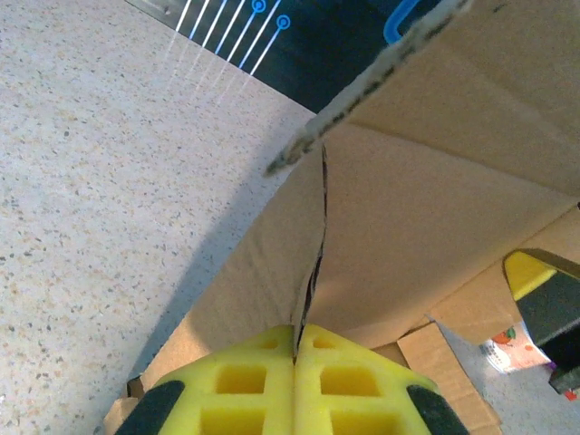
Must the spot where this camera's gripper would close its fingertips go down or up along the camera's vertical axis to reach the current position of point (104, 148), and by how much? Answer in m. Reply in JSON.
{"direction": "up", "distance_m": 0.092}

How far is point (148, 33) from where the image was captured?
0.415m

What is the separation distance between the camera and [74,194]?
256mm

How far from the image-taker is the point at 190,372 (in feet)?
0.219

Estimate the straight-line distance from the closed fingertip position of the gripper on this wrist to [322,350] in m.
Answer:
0.019

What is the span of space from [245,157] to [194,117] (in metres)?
0.069

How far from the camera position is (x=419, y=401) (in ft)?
0.190

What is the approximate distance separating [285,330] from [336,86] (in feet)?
1.619

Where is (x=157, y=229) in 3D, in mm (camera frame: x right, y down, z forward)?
(-105, 10, 280)

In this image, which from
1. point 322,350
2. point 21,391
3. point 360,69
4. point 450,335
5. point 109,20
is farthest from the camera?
point 360,69

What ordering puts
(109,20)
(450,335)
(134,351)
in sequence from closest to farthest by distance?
(134,351) < (109,20) < (450,335)

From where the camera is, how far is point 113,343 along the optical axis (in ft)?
0.717

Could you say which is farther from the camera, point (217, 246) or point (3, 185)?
point (217, 246)

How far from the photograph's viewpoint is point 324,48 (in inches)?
18.83

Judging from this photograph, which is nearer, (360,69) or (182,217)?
(182,217)

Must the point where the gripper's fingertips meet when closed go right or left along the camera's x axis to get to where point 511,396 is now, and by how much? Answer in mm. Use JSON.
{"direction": "right", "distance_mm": 278}

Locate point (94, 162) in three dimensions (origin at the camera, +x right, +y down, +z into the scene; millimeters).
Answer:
(-156, -43, 280)

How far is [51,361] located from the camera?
0.196 metres

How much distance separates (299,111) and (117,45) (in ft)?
0.830

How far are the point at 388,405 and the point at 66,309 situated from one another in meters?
0.220

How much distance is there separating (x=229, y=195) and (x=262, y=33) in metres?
0.249

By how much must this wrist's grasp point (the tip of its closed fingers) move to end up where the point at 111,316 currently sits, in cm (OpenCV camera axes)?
(-11.7, 3.0, 13.2)

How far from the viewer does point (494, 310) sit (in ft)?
0.949

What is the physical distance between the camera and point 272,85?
20.34 inches

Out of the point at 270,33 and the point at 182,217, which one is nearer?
the point at 182,217

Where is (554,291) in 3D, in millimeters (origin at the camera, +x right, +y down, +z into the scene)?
(184, 52, 244)

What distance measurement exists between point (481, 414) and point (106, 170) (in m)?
0.365
